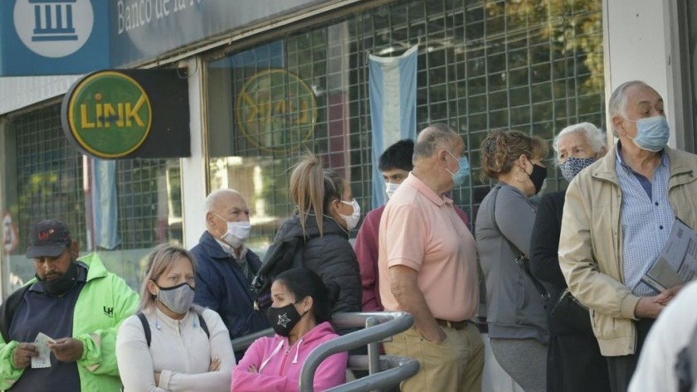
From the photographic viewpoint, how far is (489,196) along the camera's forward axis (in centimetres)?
1086

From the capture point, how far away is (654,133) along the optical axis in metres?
8.87

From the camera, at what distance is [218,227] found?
11834 millimetres

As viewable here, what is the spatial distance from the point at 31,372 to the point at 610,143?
3.35 meters

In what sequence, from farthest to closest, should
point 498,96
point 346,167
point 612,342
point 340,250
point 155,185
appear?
1. point 155,185
2. point 346,167
3. point 498,96
4. point 340,250
5. point 612,342

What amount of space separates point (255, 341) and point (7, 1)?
385 inches

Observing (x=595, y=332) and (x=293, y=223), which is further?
(x=293, y=223)

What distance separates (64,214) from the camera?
23.9 metres

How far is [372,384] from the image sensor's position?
28.1 feet

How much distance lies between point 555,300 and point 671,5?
6.77 feet

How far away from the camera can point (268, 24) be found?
16366 mm

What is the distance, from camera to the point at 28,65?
60.6 feet

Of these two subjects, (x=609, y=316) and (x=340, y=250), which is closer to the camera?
(x=609, y=316)

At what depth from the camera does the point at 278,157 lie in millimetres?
17376

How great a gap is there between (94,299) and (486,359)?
2.92 metres

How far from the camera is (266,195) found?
694 inches

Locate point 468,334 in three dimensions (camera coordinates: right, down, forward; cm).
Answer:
(60, 70, 1065)

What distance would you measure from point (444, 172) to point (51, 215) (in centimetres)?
1445

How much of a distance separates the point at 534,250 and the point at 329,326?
3.29 ft

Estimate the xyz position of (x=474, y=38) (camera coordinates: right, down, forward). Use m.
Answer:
(0.82, -1.02, 13.74)

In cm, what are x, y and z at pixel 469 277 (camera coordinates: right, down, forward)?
(60, 41, 1061)

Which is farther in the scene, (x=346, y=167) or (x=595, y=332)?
(x=346, y=167)

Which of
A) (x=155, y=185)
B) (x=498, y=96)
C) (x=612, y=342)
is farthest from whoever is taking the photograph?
(x=155, y=185)
